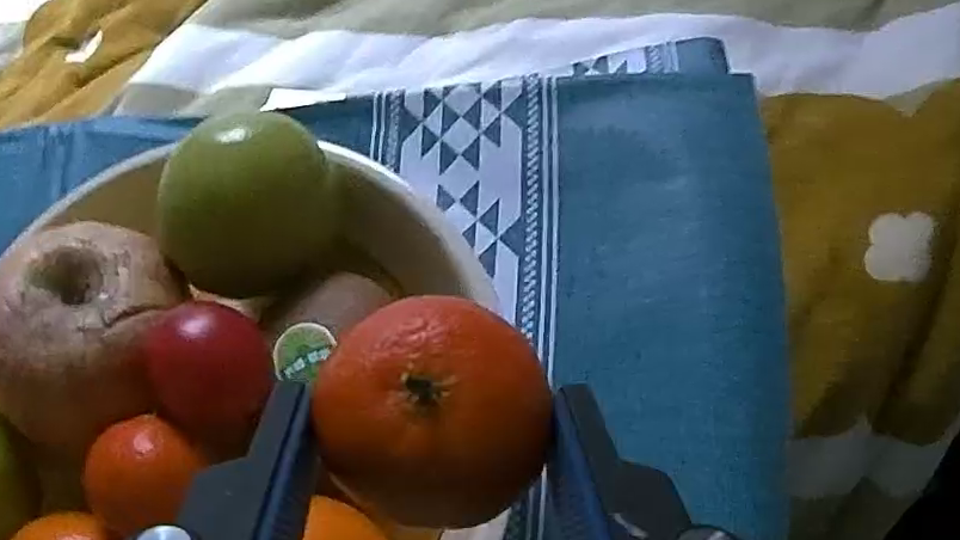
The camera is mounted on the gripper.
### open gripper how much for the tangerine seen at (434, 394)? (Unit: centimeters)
Just about 3.7 cm.

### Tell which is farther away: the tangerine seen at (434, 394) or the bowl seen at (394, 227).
I think the bowl.

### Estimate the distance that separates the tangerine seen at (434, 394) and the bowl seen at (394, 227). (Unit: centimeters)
11.8 cm

